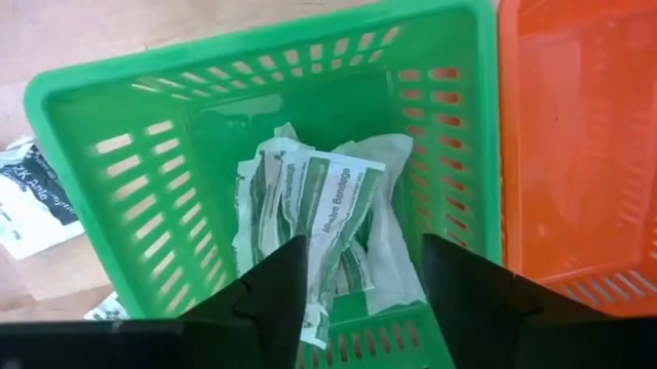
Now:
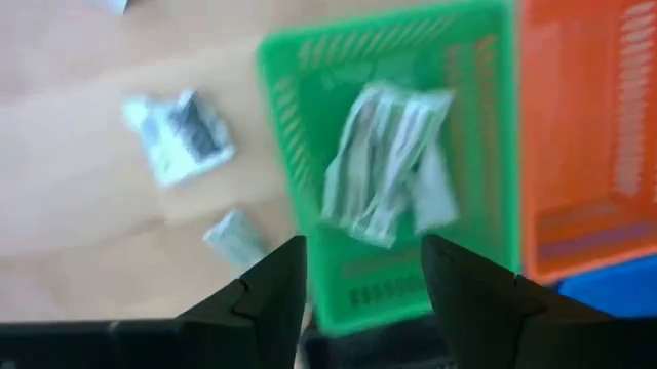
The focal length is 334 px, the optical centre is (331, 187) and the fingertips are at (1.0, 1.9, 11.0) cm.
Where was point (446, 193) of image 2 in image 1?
[408, 268]
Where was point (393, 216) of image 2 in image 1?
[329, 305]
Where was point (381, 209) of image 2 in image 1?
[309, 300]
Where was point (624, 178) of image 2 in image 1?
out of view
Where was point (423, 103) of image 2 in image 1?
[359, 158]
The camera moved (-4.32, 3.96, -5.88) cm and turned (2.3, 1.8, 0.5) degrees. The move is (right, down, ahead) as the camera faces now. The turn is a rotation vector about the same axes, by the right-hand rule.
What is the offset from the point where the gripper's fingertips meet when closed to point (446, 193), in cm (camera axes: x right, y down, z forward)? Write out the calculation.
Match in image 1: (408, 268)
Lens distortion: small
With the camera's turn undone = (408, 268) rotated by (-2.3, -1.8, -0.5) degrees = (399, 281)
Parallax in y = 281 - 193 = 88 px
Pixels from centre = 281 - 187 = 94 px
Depth = (focal length · move down - pixels from centre · move ahead) / parallax = (334 · 3.96 - 94 · (-5.88)) / 88 = (1322.64 - (-552.72)) / 88 = 1875.36 / 88 = 21.3 cm
Right of the camera = (x - centre x) · depth / focal length = (446 - 331) · 21.3 / 334 = 7.3 cm
Down from the camera = (y - centre y) · depth / focal length = (193 - 187) · 21.3 / 334 = 0.4 cm
From the fingertips = (right, down, depth) - fingertips = (7.3, 0.4, 21.3) - (1.0, 1.9, 11.0) = (6.3, -1.5, 10.3) cm
Between the fingers? no
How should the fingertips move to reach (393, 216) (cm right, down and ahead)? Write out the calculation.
Match in image 1: (329, 305)
Lens distortion: small
With the camera's turn undone = (329, 305) rotated by (-2.3, -1.8, -0.5) degrees = (319, 320)
Parallax in y = 320 - 216 = 104 px
Pixels from centre = 320 - 187 = 133 px
Depth = (focal length · move down - pixels from centre · move ahead) / parallax = (334 · 3.96 - 133 · (-5.88)) / 104 = (1322.64 - (-782.04)) / 104 = 2104.68 / 104 = 20.2 cm
Right of the camera = (x - centre x) · depth / focal length = (393 - 331) · 20.2 / 334 = 3.7 cm
Down from the camera = (y - centre y) · depth / focal length = (216 - 187) · 20.2 / 334 = 1.8 cm
From the fingertips = (right, down, depth) - fingertips = (3.7, 1.8, 20.2) - (1.0, 1.9, 11.0) = (2.7, -0.1, 9.2) cm
Between the fingers? no
